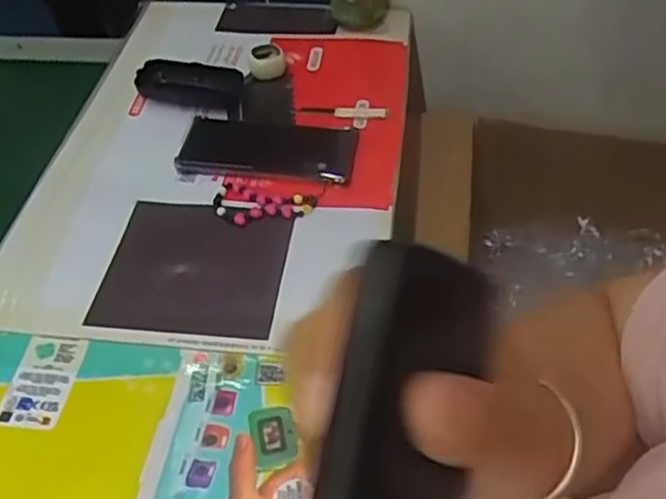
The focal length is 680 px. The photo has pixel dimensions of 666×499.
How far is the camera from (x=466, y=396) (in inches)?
6.73

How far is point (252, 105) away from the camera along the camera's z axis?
0.695 metres

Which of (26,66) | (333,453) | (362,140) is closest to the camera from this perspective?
(333,453)

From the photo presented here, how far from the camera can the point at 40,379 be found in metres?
0.496

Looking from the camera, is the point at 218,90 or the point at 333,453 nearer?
the point at 333,453

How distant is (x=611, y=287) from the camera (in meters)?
0.398

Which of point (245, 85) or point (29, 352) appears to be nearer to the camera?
point (29, 352)

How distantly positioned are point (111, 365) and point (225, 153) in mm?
248

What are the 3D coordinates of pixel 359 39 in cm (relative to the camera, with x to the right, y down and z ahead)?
(3.1, -24.3, 78.6)

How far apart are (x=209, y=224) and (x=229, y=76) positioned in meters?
0.195

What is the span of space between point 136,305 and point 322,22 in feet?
1.554

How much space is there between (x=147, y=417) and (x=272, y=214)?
206 millimetres

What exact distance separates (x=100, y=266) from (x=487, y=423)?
1.497 feet

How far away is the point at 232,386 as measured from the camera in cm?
48.7

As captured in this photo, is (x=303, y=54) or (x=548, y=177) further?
(x=548, y=177)

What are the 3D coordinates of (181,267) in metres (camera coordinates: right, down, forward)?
(-0.126, 0.015, 0.563)

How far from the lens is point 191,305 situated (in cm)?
53.9

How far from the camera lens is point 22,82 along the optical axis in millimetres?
876

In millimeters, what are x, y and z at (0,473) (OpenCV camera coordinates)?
(-221, 149, 452)

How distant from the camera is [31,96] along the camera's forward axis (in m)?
0.888

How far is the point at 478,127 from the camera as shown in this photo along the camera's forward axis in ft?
2.704

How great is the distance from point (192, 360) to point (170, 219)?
15.4cm

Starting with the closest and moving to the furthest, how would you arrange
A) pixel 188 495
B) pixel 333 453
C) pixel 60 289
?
1. pixel 333 453
2. pixel 188 495
3. pixel 60 289
